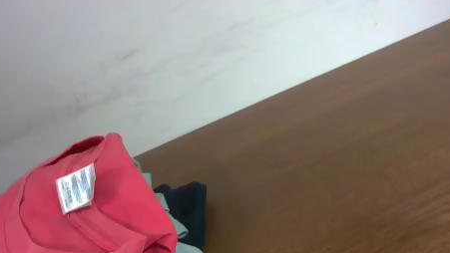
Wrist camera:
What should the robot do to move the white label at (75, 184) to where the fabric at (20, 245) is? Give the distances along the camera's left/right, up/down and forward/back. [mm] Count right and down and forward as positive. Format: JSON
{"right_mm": -21, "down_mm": 43, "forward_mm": -36}

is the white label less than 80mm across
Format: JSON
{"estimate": true}

